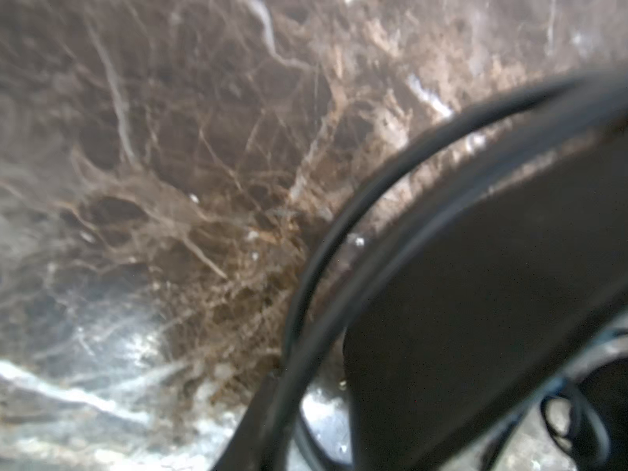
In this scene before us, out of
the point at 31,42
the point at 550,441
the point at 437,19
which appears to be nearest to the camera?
the point at 31,42

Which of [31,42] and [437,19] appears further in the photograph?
[437,19]

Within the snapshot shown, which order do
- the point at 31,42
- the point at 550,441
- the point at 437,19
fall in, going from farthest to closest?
1. the point at 550,441
2. the point at 437,19
3. the point at 31,42

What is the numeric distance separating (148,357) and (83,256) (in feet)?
0.11

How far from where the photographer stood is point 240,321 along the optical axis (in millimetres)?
92

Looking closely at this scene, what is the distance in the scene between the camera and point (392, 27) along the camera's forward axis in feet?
0.30

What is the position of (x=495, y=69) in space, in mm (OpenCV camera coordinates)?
(75, -64, 107)

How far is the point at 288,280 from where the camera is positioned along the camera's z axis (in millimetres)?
94

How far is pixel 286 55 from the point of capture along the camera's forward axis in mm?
84

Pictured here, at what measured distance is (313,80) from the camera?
0.285 feet

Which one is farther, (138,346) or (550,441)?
(550,441)

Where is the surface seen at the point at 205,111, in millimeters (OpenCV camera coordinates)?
(-32, -35, 80)

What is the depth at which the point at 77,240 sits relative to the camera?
2.96 inches

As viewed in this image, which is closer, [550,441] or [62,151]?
[62,151]

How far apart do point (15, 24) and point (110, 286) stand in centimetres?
6.5

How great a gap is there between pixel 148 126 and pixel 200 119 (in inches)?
0.56

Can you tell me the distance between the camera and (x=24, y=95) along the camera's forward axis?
0.222 ft

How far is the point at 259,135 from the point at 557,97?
0.420 ft

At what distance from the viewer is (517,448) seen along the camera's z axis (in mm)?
147

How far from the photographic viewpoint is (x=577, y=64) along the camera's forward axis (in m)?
0.12

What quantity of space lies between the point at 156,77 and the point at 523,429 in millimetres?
227

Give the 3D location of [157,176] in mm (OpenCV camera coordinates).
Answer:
(-46, -16, 78)
